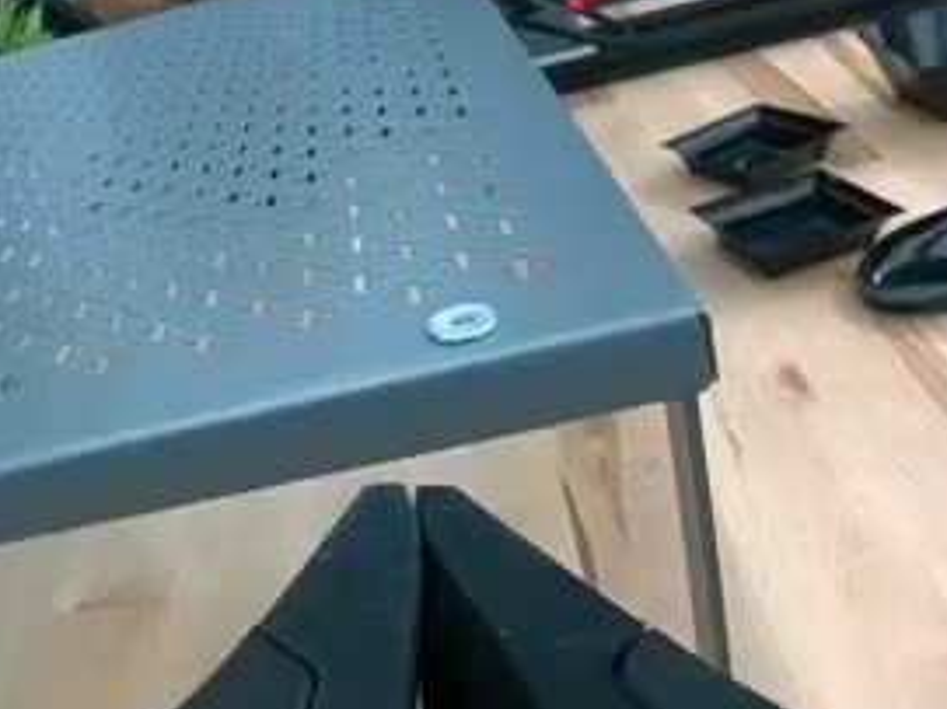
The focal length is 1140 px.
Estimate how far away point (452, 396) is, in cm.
14.3
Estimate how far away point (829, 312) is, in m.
0.408
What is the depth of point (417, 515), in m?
0.098
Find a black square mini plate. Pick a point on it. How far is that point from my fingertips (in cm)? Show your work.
Where the fingertips would meet: at (434, 546), depth ≈ 10.9 cm
Black square mini plate: at (808, 218), depth ≈ 46.1 cm
Forward = object depth − fingertip depth = 46.1 − 10.9 = 35.2 cm
Right of the fingertips ≈ 18.7 cm
Down from the fingertips ≈ -7.3 cm
Straight-line distance = √(forward² + right² + down²) = √(35.2² + 18.7² + (-7.3)²) = 40.5 cm
